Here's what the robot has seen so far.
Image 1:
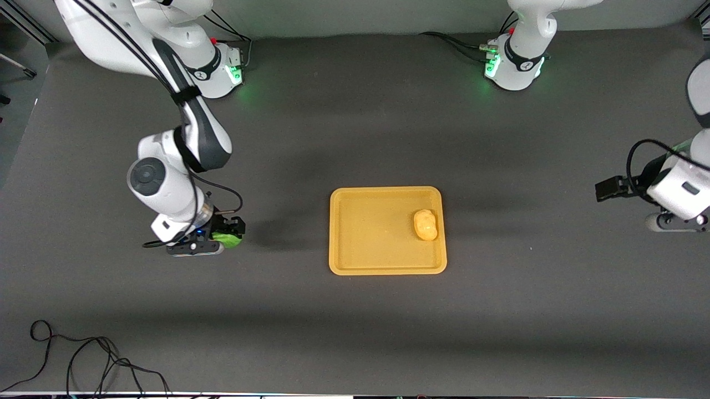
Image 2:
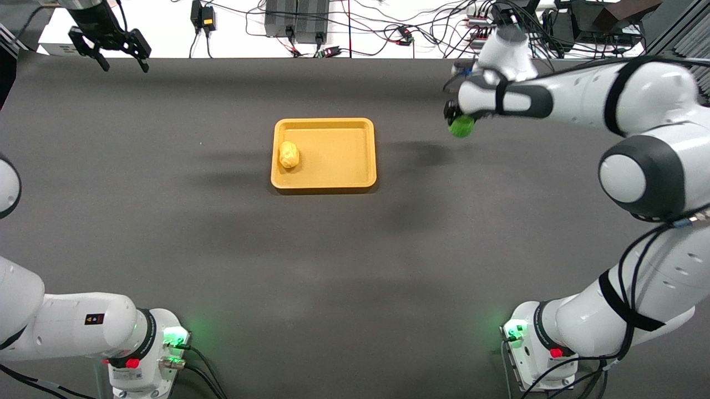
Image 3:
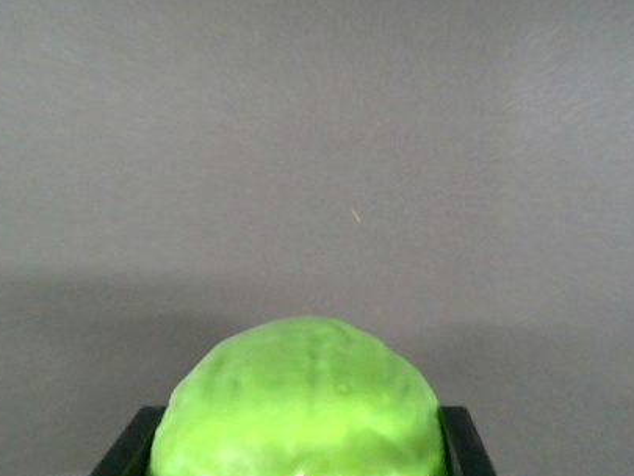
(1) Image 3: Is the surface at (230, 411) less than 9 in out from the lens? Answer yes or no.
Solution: Yes.
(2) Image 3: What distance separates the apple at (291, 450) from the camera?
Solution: 4.7 in.
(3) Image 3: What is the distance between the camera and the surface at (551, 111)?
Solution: 10.5 in.
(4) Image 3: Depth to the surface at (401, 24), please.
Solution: 10.5 in.
